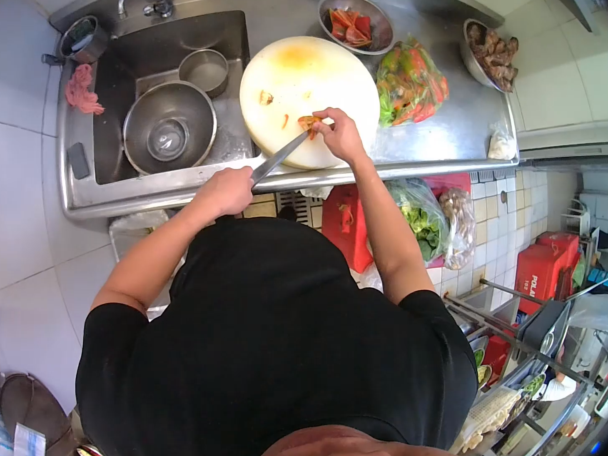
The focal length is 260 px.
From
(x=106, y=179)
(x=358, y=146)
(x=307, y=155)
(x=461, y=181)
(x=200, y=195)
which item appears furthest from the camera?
(x=461, y=181)

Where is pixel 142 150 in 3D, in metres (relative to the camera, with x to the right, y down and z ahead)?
(-0.613, -0.294, 0.814)

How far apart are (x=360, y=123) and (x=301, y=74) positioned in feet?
0.65

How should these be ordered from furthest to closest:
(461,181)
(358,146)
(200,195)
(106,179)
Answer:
1. (461,181)
2. (106,179)
3. (358,146)
4. (200,195)

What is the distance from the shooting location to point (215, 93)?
868mm

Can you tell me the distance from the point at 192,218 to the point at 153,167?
2.258ft

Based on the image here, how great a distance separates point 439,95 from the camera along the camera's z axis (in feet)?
2.10

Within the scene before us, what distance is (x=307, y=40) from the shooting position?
555mm

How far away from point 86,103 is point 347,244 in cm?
110.5

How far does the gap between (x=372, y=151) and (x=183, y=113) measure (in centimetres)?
72.7

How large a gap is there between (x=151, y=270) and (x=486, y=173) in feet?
8.24

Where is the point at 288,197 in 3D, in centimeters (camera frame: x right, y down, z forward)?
(-8.9, -18.0, 152.4)

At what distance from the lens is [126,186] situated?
1.902 feet

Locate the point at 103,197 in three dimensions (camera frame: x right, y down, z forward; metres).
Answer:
(-0.568, -0.081, 0.565)

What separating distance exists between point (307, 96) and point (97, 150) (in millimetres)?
736

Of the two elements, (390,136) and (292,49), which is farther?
(390,136)

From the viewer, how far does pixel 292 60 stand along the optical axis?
0.56 m

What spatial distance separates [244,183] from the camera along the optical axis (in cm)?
43.2

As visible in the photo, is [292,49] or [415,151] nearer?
[292,49]

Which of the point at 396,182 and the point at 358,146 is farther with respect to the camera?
the point at 396,182

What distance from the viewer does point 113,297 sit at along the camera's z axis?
284mm

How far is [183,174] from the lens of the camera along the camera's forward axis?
620 mm

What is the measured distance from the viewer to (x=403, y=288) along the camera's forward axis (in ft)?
1.24
